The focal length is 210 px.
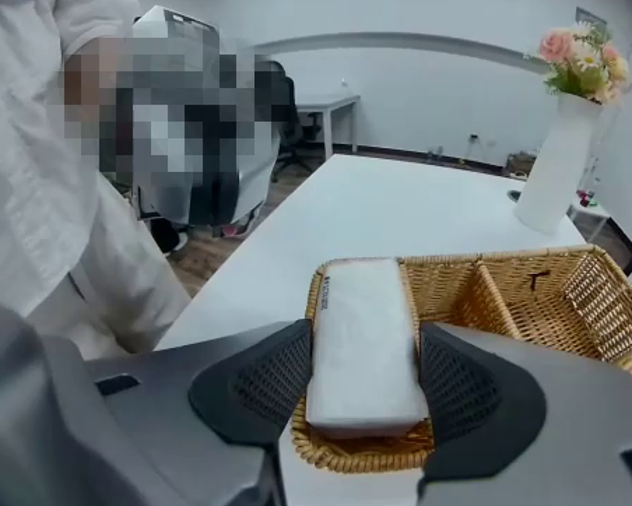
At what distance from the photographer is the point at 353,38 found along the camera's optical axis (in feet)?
4.990

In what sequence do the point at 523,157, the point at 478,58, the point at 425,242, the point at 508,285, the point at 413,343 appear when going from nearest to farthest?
the point at 413,343, the point at 508,285, the point at 425,242, the point at 478,58, the point at 523,157

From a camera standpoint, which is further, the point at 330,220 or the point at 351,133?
the point at 351,133

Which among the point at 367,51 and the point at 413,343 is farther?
the point at 367,51

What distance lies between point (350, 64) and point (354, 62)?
2.28 inches

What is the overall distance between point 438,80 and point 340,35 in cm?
116.8

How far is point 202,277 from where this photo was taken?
132.0cm

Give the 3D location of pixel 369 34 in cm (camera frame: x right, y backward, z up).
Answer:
(43.5, -142.4, 220.2)

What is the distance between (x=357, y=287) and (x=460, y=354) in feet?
0.243

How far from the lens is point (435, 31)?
3.681ft

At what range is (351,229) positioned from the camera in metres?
0.328

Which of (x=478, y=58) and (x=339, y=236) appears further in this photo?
(x=478, y=58)

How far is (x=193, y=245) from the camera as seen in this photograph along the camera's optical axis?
1.539 metres

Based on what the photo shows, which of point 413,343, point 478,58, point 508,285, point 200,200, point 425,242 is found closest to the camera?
point 200,200

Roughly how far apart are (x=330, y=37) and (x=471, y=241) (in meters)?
2.633

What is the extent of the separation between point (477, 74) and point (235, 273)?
8.532ft

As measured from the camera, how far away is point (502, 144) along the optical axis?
1590 millimetres

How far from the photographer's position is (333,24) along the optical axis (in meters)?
1.457

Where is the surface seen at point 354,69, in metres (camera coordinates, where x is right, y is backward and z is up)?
(0.332, -1.757, 1.978)

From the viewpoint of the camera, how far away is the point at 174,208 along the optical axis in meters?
0.071

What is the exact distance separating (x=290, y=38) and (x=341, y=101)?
1.193m

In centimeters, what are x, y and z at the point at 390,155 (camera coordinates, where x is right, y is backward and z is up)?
(88.0, -226.9, 117.0)

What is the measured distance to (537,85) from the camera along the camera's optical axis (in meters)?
0.973
